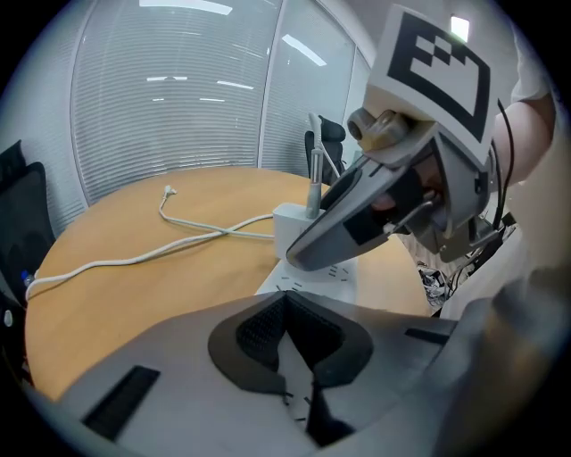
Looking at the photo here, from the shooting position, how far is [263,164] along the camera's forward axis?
3.055 ft

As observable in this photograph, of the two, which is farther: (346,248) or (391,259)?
(391,259)

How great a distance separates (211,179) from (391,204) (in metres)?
0.560

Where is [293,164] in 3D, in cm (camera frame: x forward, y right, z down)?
(112.3, 8.0, -54.4)

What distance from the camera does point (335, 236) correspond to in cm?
8.1

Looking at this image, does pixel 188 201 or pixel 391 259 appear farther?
pixel 188 201

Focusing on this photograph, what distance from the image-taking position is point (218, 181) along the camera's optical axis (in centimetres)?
45.8

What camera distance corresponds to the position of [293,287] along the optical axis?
0.123 meters

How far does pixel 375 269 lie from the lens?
18.1 cm

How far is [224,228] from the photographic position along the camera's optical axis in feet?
0.735

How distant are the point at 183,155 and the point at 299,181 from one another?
631 millimetres

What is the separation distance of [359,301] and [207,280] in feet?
0.581

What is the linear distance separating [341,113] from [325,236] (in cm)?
176.4

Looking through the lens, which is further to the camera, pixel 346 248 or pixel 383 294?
pixel 383 294

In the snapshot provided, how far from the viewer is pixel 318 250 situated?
0.093 metres

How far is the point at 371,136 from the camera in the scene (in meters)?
0.073

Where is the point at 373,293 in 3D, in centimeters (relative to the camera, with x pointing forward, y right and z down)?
(14.4, 11.5, 8.6)

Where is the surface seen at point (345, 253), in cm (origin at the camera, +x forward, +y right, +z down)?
(8.5, 4.1, 1.9)

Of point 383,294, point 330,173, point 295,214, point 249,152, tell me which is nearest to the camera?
point 295,214

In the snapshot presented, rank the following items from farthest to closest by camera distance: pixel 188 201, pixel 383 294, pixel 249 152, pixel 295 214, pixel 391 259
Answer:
pixel 249 152 > pixel 188 201 > pixel 391 259 > pixel 383 294 > pixel 295 214

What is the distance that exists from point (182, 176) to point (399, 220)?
70.5 centimetres

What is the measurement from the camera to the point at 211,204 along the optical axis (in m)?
0.294

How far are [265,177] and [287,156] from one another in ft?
1.890
